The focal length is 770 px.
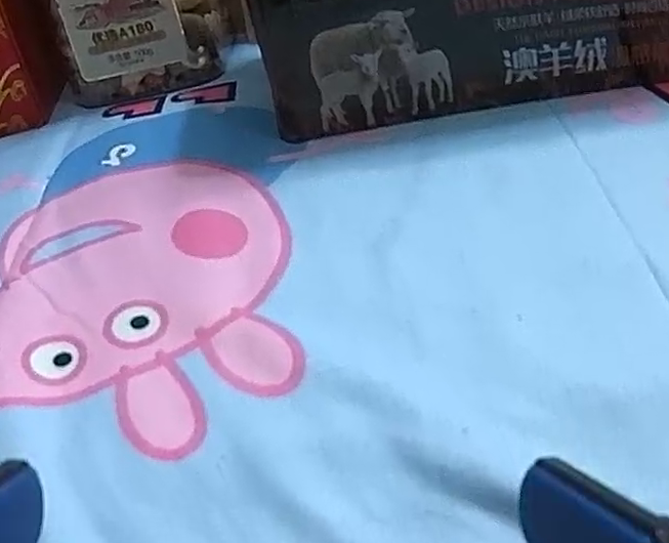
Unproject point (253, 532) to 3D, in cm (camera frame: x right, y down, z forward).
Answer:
(-2.0, 6.6, 18.5)

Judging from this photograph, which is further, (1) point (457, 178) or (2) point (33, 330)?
(1) point (457, 178)

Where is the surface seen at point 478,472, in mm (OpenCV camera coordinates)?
(37, 50, 186)

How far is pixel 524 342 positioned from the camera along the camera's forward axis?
220mm

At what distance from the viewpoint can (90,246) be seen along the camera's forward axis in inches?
11.69

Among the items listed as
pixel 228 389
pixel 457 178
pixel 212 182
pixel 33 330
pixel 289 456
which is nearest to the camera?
pixel 289 456

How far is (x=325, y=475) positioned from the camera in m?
0.195

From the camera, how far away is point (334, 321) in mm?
240

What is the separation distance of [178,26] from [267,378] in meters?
0.240

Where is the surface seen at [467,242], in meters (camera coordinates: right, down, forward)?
(0.046, -0.010, 0.259)

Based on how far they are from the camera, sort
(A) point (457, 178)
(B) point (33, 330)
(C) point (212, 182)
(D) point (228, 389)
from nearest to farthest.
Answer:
(D) point (228, 389)
(B) point (33, 330)
(A) point (457, 178)
(C) point (212, 182)

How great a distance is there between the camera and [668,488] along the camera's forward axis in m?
0.174

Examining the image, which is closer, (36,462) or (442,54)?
(36,462)

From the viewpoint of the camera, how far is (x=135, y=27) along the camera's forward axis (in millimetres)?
387

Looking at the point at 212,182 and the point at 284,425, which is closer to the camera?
the point at 284,425

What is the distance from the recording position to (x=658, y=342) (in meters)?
0.210

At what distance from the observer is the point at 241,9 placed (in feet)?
1.469

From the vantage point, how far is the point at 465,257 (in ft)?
0.835

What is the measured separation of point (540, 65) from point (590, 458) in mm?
193

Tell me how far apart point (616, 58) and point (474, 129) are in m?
0.076

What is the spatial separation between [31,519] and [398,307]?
0.142m

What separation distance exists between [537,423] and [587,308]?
47 millimetres

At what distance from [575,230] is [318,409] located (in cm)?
11.1
